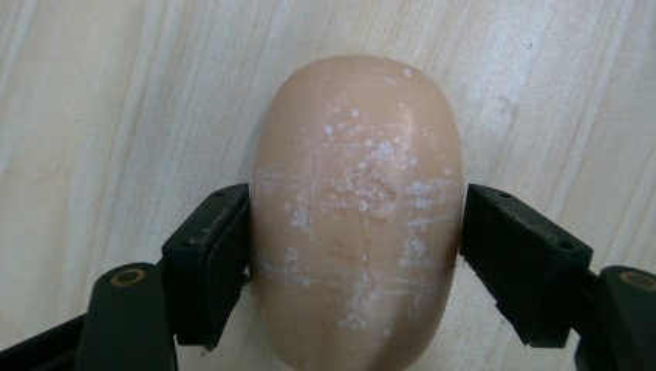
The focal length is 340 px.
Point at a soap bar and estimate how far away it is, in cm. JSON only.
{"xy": [356, 201], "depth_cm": 7.2}
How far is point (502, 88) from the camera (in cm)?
10.6
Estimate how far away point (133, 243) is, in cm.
11.2
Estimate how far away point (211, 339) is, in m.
0.068
